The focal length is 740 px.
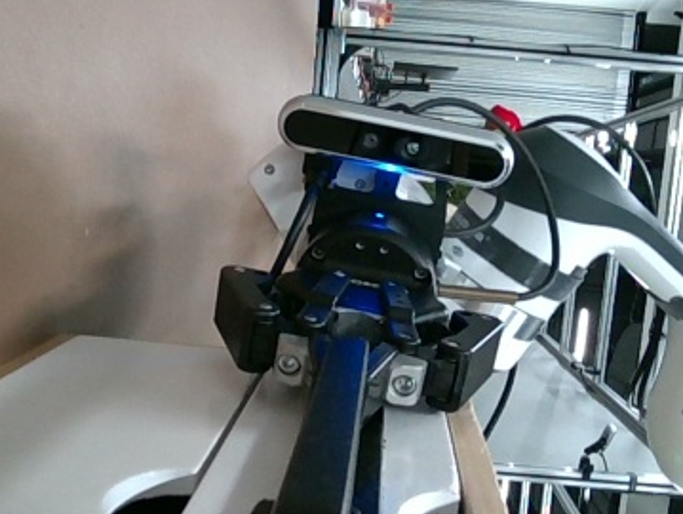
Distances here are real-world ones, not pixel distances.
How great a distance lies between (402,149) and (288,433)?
0.472 feet

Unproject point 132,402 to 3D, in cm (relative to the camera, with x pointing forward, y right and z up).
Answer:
(29.3, -8.3, -5.8)

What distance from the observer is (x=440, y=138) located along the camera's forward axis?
338mm

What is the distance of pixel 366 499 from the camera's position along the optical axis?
0.214m

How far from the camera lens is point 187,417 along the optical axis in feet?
0.920

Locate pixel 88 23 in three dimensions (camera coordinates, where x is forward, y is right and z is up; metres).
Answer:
(0.394, -0.135, 0.124)

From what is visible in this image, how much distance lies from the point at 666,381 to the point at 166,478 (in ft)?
1.465

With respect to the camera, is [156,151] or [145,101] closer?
[145,101]

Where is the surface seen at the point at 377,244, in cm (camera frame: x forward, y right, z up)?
(33.0, 1.6, 0.5)

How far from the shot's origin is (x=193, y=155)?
628 mm

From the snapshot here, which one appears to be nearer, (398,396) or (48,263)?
(398,396)

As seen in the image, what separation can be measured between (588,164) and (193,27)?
323 millimetres

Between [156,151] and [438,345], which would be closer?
[438,345]

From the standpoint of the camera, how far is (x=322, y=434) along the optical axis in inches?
6.62

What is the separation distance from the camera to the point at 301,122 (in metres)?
0.339

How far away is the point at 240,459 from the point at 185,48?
0.414m

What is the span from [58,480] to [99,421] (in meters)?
0.047

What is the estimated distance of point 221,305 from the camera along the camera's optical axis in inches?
12.54

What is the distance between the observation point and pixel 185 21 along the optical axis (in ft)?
1.868

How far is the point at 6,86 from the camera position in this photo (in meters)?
0.315

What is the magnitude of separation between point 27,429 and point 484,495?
158 millimetres

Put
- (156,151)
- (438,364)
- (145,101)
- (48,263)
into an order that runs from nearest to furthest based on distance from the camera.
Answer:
(438,364), (48,263), (145,101), (156,151)

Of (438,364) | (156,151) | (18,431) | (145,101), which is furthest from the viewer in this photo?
(156,151)
